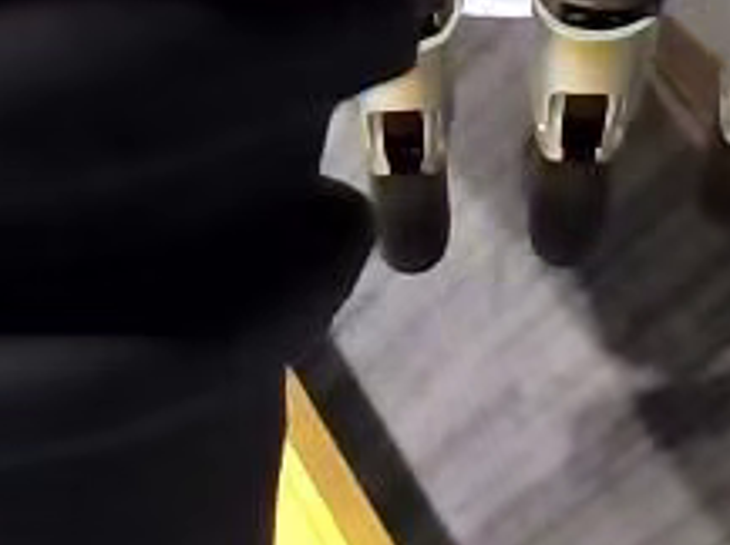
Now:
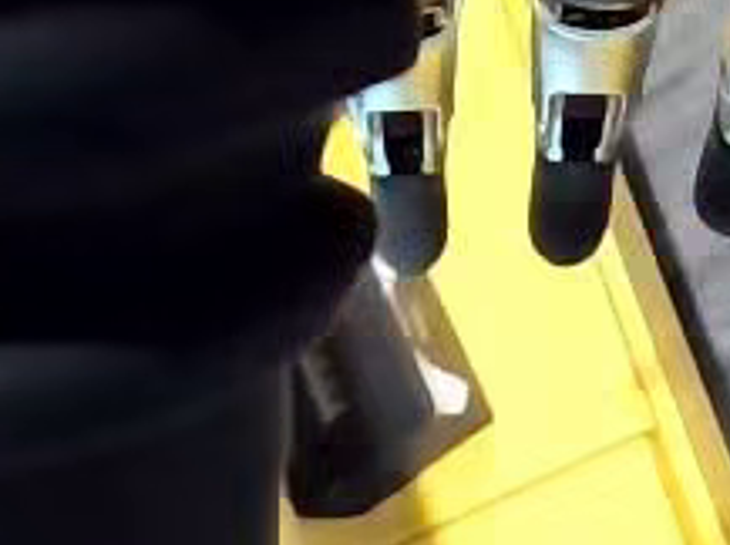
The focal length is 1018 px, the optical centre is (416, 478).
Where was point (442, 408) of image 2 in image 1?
out of view
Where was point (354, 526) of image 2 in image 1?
out of view
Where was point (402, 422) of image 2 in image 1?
out of view
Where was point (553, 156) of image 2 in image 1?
on the gripper
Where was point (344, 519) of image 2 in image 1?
out of view
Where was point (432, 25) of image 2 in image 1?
on the gripper
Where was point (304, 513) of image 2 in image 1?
out of view
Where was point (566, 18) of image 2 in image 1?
on the gripper
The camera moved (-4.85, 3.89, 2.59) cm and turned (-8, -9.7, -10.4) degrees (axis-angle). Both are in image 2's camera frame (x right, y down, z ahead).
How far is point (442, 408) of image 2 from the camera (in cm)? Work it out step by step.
Same point in image 1: out of view, so can't triangulate
Depth by eye ≈ 46.4 cm
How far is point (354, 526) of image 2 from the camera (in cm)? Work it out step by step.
Same point in image 1: out of view, so can't triangulate
Depth by eye ≈ 49.3 cm
